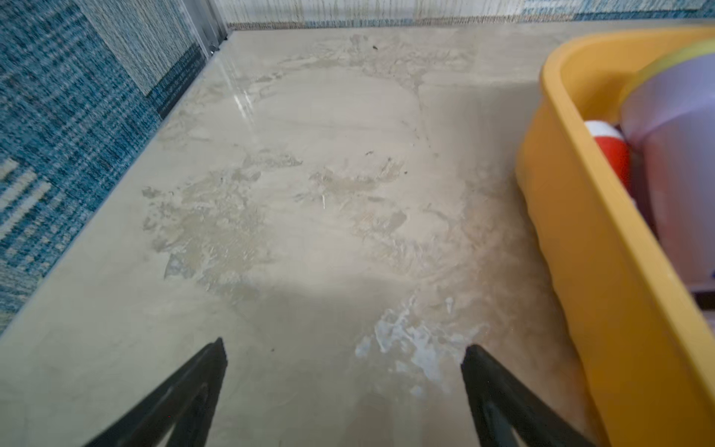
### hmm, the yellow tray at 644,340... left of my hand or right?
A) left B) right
B

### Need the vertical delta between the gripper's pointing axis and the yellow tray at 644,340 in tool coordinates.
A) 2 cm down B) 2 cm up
B

